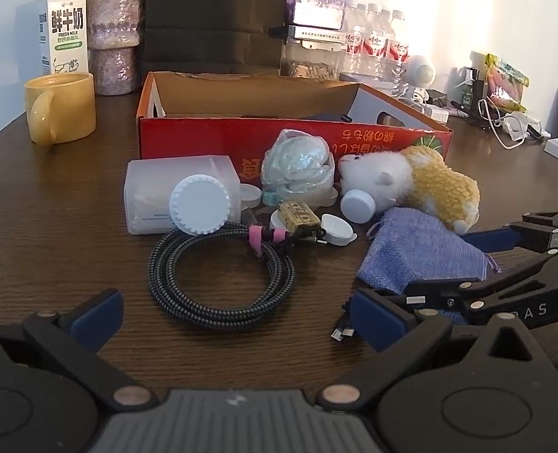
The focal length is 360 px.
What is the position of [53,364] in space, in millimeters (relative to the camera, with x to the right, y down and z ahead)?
(-51, 33, 66)

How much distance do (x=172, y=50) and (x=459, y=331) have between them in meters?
0.635

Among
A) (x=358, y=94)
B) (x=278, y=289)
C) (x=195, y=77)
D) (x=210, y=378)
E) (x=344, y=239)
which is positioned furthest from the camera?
(x=358, y=94)

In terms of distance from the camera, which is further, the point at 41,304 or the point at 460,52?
the point at 460,52

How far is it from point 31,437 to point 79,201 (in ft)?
0.923

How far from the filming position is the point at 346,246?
0.276m

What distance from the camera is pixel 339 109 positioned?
548mm

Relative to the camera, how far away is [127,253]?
0.774 ft

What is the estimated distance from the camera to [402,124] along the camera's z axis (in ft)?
1.445

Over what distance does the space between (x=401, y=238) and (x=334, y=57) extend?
499 mm

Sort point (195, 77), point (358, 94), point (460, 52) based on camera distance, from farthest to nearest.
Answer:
point (460, 52) > point (358, 94) > point (195, 77)

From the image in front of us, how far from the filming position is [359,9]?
67.1 cm

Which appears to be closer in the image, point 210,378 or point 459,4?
point 210,378

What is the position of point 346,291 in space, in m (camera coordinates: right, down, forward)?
(0.045, 0.044, 0.235)

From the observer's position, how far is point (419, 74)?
29.18 inches

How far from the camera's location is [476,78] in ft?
2.667

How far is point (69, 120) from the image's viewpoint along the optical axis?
365mm

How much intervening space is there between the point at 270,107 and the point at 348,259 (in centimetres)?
32.9

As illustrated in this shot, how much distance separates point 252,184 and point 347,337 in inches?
6.83

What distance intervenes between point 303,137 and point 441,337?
0.751ft

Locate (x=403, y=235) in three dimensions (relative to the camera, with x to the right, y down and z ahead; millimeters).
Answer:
(95, 7, 259)

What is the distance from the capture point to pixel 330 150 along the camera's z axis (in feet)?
1.061

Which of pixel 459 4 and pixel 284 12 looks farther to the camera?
pixel 459 4
